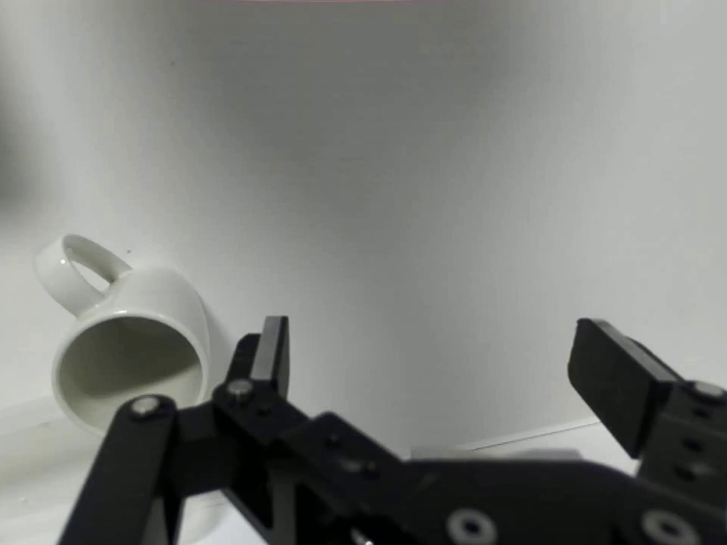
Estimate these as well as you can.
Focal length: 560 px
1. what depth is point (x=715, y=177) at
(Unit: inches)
approximately 16.8 in
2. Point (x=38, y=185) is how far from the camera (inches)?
approximately 12.0 in
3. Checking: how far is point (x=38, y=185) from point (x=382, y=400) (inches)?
approximately 10.6 in
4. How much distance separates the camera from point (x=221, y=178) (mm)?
approximately 330 mm
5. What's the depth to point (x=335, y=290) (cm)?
approximately 37.5 cm
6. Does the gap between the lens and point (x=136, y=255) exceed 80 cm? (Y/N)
N
